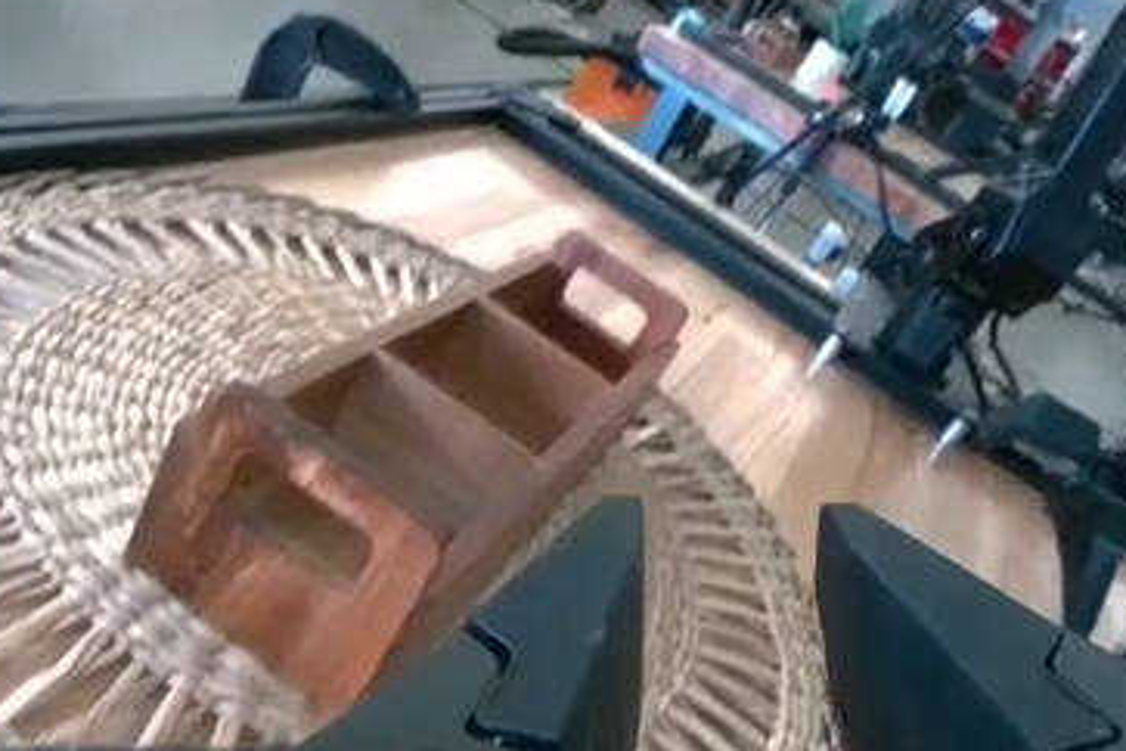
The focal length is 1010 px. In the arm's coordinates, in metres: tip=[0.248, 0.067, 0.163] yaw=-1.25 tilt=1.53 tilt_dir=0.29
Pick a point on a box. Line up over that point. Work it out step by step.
Box: at (407, 436)
Going straight down, the gripper lands: below the image
Gap right in the image ≈ -0.040 m
Gap up in the image ≈ 0.203 m
Image right, in the arm's axes = (cos(yaw), sin(yaw)) = (cos(-1.25), sin(-1.25)) = (0.315, -0.949)
Image up, in the arm's axes = (-sin(yaw), cos(yaw)) = (0.949, 0.315)
Move = gap right × image right + gap up × image up = -0.040 × (0.315, -0.949) + 0.203 × (0.949, 0.315) = (0.180, 0.102) m
New position = tip + move = (0.248, 0.067) + (0.180, 0.102) = (0.428, 0.169) m
Distance to move = √(0.180² + 0.102²) = 0.207 m
Lined up before moving (within 0.02 m)? 0.207 ≥ 0.02, so no
